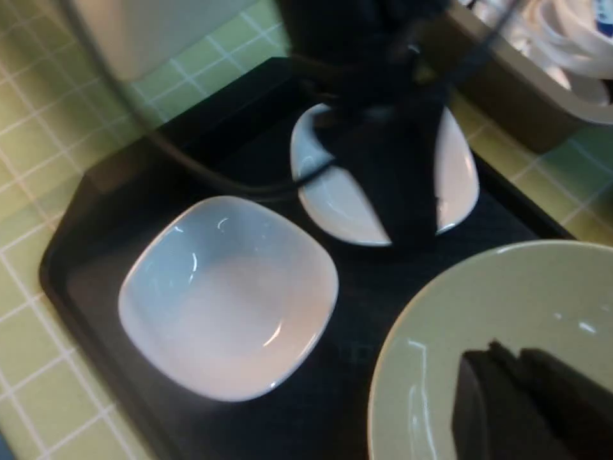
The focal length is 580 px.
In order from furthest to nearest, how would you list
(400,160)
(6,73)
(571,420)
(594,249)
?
1. (6,73)
2. (594,249)
3. (400,160)
4. (571,420)

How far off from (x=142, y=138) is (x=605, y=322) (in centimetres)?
32.4

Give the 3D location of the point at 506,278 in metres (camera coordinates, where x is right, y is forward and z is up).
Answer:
(0.118, 0.345, -0.029)

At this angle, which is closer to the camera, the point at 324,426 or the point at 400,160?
the point at 400,160

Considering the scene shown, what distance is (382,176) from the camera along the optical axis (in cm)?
24.6

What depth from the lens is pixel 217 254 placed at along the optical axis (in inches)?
15.95

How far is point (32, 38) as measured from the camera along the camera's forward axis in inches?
19.35

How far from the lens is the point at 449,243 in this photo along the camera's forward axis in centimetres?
41.1

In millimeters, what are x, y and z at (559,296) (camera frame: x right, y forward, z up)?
(150, 349, -40)

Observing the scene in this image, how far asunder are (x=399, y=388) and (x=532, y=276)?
10.5cm

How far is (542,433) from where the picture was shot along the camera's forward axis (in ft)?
0.272

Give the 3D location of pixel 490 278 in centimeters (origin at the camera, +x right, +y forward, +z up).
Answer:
(10.8, 34.3, -2.8)

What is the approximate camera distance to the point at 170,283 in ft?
1.276

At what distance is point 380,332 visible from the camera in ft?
1.251

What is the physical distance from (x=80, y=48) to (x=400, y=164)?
352mm

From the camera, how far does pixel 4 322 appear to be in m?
0.381

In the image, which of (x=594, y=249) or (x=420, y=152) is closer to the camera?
(x=420, y=152)

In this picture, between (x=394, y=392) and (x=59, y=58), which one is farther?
(x=59, y=58)

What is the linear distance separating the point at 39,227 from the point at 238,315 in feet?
0.525

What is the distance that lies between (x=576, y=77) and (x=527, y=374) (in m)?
0.382

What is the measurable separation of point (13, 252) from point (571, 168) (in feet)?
1.346

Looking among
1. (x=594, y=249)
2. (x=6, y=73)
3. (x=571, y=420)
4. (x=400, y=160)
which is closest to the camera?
(x=571, y=420)

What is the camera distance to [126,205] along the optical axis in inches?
15.94
